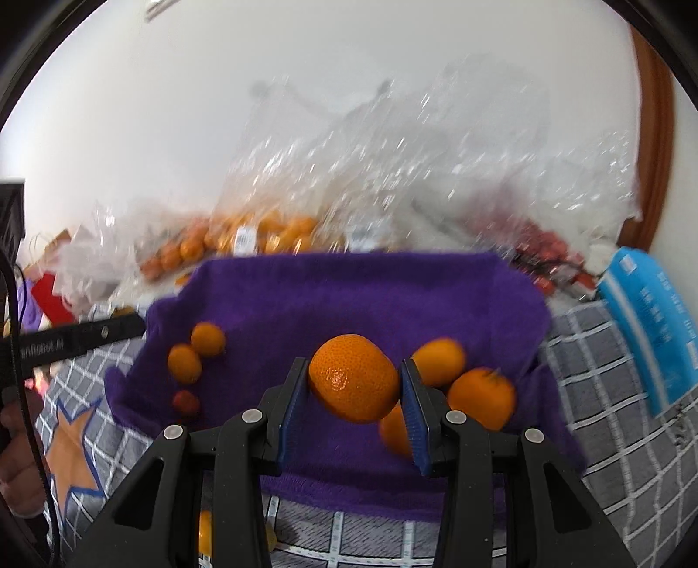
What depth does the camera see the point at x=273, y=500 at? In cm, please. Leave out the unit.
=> 13.1
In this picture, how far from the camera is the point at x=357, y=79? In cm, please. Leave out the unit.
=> 26.3
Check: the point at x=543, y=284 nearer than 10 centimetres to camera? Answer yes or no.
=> no
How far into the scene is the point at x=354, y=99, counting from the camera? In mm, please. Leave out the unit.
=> 282
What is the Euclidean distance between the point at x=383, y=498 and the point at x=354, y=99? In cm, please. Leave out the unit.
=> 39.7
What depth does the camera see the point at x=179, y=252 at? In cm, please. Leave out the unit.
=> 35.7
